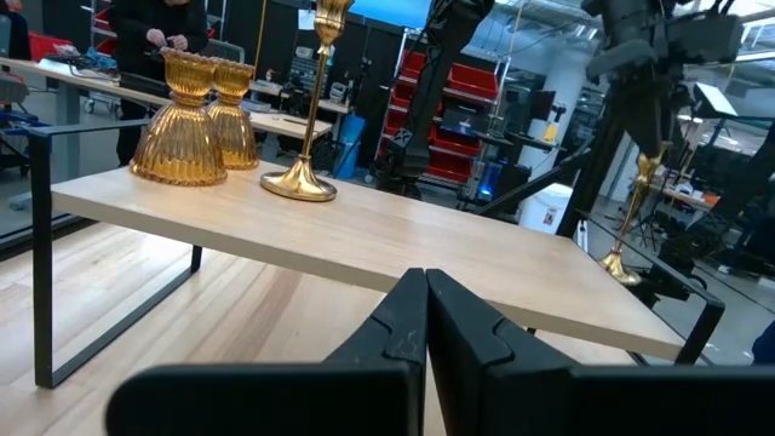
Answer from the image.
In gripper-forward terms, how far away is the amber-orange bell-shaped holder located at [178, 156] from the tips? About 187 millimeters
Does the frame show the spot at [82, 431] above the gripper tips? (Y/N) N
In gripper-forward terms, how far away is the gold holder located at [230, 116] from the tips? About 269 millimeters
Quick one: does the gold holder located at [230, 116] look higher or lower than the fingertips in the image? Higher
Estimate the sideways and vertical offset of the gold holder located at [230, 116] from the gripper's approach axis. 156 millimeters to the left / 24 millimeters up
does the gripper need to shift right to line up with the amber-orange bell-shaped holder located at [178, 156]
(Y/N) N
